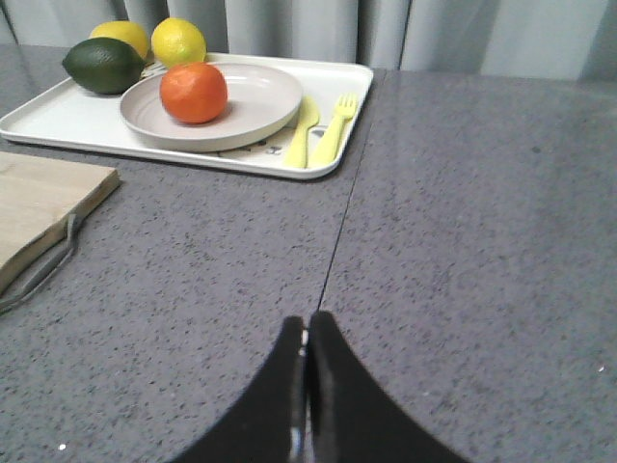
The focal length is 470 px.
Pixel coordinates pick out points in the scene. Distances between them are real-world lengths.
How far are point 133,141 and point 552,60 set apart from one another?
536 mm

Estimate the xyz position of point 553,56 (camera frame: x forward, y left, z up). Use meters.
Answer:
(0.625, -0.324, 0.213)

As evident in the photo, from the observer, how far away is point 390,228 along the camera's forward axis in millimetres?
389

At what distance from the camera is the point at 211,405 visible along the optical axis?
0.27 meters

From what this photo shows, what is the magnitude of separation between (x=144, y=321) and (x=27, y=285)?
0.290 ft

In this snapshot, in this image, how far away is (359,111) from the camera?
53.6 cm

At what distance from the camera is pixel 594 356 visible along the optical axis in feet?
0.95

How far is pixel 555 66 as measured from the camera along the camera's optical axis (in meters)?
0.63

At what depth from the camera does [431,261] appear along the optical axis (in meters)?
0.36

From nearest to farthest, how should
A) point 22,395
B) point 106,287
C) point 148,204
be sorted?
point 22,395 < point 106,287 < point 148,204

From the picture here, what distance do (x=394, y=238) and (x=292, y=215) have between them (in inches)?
3.47

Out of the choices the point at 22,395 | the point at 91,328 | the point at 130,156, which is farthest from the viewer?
the point at 130,156

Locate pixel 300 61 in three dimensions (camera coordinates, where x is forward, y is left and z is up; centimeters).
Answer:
(65.3, 0.7, 21.8)

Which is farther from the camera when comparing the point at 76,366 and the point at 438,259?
the point at 438,259

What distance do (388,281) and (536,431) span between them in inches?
5.02

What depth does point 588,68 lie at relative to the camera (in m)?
0.62

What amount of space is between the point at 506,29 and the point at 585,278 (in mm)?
407

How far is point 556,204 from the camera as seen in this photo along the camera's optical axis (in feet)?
1.36

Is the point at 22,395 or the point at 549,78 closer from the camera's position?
the point at 22,395

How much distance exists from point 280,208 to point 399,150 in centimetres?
15.5

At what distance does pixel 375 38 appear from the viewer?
655mm

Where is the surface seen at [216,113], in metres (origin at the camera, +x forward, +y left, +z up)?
(0.519, 0.097, 0.117)

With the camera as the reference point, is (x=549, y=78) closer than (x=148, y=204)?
No
